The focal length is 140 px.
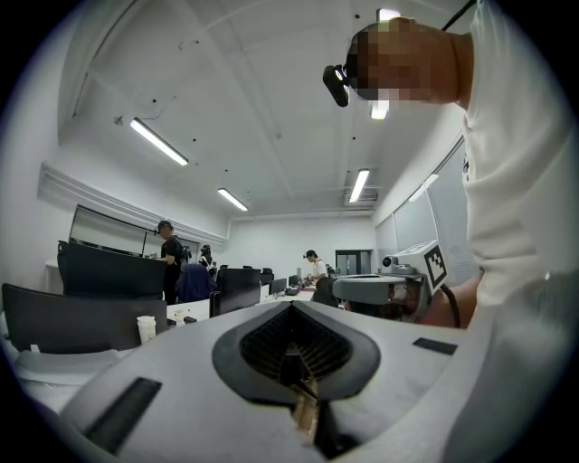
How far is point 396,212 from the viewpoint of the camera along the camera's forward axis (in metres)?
2.397

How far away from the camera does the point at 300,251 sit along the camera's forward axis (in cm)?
418.2

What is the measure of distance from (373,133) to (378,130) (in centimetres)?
12.3

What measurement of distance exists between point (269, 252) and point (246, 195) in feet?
6.715

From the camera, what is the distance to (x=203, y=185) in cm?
359.2

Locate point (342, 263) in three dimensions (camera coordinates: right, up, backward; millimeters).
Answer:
(1641, -1024, -4060)

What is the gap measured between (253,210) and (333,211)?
283.0cm

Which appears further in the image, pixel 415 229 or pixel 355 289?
pixel 415 229

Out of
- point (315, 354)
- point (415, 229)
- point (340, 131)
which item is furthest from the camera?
point (340, 131)

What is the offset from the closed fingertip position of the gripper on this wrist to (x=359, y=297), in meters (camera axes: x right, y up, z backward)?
(0.078, -0.029, -0.039)

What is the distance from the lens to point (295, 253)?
4.201m

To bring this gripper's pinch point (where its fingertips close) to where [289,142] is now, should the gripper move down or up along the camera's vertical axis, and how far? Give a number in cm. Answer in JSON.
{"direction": "up", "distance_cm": 186.7}

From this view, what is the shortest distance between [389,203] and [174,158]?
14.556ft

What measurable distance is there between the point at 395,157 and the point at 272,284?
10.959 ft

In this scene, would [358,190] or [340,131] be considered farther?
[358,190]

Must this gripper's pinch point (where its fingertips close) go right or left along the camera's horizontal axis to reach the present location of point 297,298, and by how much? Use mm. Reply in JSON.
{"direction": "right", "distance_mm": 106}

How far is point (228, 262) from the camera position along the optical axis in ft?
15.226

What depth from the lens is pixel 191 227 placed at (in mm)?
3246

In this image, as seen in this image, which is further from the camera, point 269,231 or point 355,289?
point 269,231

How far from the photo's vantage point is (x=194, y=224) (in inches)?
142.47

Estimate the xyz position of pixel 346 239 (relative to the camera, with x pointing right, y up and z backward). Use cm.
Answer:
(171.2, -25.0, -399.3)

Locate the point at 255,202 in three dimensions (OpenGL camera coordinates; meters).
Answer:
(-1.228, 1.034, -4.717)

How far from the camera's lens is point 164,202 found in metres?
2.738

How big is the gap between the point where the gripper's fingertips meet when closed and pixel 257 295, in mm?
1478

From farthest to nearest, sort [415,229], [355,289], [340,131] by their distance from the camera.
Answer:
1. [340,131]
2. [415,229]
3. [355,289]

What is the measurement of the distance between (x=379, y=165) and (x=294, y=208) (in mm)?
2902

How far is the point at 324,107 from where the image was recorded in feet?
5.753
